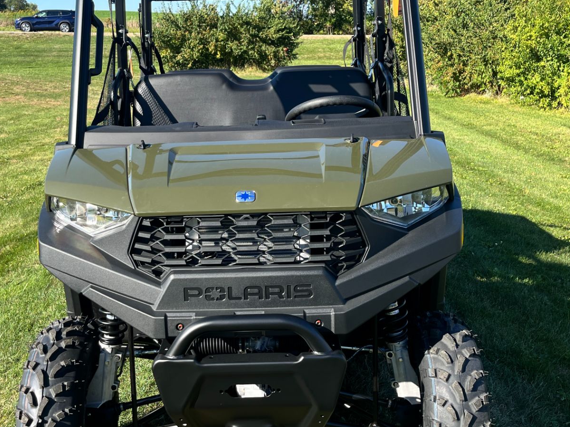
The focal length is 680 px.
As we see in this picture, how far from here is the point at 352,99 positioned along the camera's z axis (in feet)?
10.5

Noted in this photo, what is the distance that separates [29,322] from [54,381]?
6.92 feet

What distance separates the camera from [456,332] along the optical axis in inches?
98.6

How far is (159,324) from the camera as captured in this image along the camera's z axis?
6.97 ft

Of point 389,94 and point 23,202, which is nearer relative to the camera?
point 389,94

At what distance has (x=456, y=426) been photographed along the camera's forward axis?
7.64ft

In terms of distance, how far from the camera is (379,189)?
2292 mm

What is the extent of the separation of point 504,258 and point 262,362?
12.7ft

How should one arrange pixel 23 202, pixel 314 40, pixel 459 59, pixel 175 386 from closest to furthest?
pixel 175 386, pixel 23 202, pixel 459 59, pixel 314 40

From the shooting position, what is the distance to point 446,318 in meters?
2.58

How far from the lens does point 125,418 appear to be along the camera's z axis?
127 inches

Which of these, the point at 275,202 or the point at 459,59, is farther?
the point at 459,59

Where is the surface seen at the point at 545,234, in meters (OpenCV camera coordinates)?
(2.35, 0.19, 6.21)

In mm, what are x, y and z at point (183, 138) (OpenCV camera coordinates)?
(-431, -318, 2839)

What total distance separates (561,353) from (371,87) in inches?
73.0

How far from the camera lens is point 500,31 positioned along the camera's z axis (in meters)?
17.3

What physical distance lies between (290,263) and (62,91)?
64.1ft

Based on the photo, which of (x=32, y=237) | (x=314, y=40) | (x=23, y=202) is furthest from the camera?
(x=314, y=40)

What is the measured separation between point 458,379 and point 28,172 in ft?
26.2

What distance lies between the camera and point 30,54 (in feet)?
100

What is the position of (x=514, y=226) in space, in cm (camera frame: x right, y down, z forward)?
(214, 12, 644)

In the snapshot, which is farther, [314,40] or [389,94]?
[314,40]

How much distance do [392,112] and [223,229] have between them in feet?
5.28
